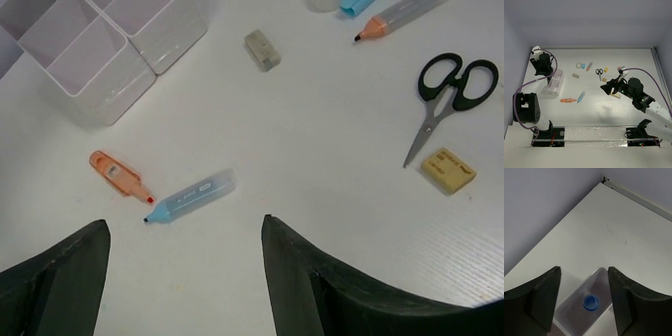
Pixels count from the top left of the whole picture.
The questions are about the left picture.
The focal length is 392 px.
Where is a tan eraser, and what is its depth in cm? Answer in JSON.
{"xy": [448, 169], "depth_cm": 30.1}
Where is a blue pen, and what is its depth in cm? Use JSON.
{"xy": [192, 196], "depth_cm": 39.1}
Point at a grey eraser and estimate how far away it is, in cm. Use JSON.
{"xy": [262, 50], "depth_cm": 43.3}
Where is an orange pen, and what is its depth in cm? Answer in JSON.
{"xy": [118, 174], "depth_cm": 44.4}
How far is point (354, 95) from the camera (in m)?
0.375
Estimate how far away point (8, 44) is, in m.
0.670
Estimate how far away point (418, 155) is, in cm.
32.6
